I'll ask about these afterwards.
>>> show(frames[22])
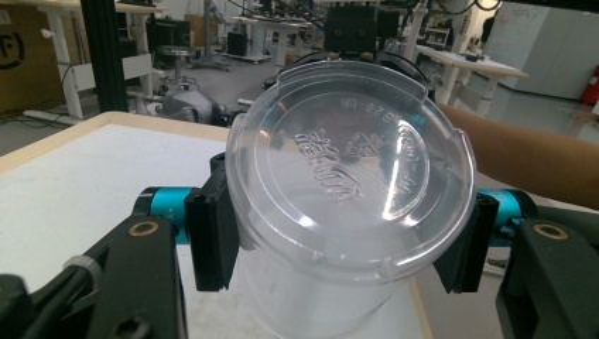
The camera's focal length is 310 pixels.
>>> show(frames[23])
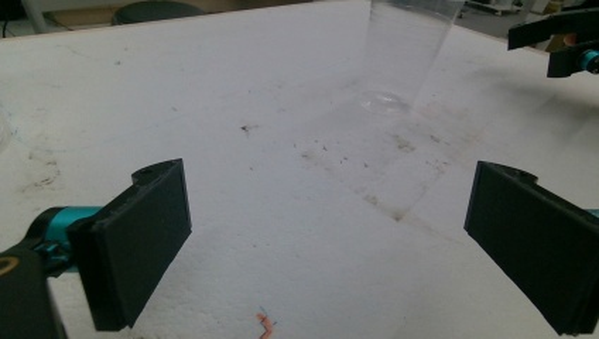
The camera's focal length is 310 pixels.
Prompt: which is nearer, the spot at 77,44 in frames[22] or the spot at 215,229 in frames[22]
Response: The spot at 215,229 in frames[22]

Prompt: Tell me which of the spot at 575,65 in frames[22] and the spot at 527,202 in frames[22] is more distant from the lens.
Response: The spot at 575,65 in frames[22]

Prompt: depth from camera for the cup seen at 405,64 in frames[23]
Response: 240 millimeters

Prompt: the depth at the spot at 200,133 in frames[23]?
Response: 208 millimeters

